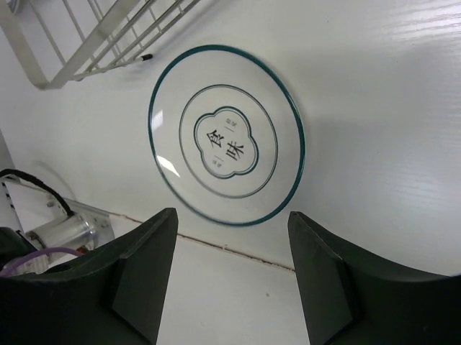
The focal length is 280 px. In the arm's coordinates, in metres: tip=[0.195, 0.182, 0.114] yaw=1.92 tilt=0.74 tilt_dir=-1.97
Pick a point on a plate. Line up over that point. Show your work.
Plate: at (226, 132)
Going straight down, the gripper lands at: (311, 156)
Gap right in the image: about -0.089 m
Gap up in the image: about 0.011 m
Image right, in the arm's axes = (cos(yaw), sin(yaw)) = (cos(1.92), sin(1.92)) = (-0.342, 0.940)
Image up, in the arm's axes = (-sin(yaw), cos(yaw)) = (-0.940, -0.342)
Move = gap right * image right + gap up * image up = -0.089 * (-0.342, 0.940) + 0.011 * (-0.940, -0.342) = (0.020, -0.087) m
Goal = tip + move = (0.195, 0.182) + (0.020, -0.087) = (0.215, 0.095) m
Distance to move = sqrt(0.020^2 + (-0.087)^2) = 0.089 m
Lined up to begin with (within 0.02 m)? 0.089 >= 0.02, so no
